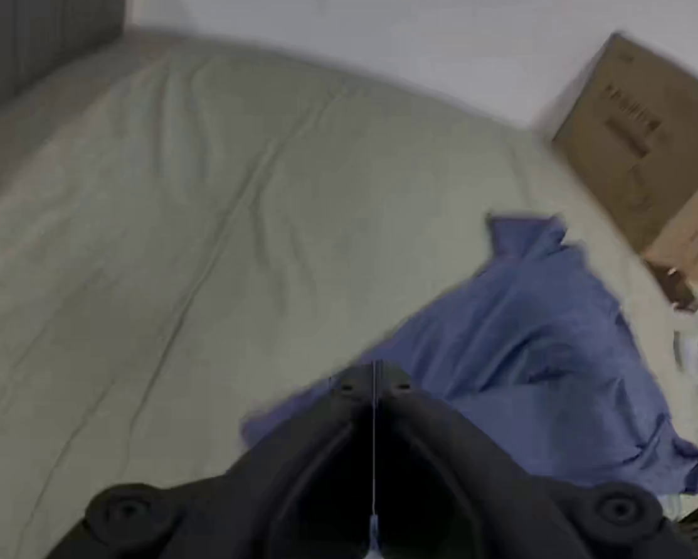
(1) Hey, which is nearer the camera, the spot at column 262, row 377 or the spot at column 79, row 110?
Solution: The spot at column 262, row 377
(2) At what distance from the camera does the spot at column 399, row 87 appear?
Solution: 93.9 centimeters
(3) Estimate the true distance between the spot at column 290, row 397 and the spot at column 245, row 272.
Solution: 14.5 centimeters
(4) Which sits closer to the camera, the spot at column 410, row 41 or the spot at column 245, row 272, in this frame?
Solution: The spot at column 245, row 272
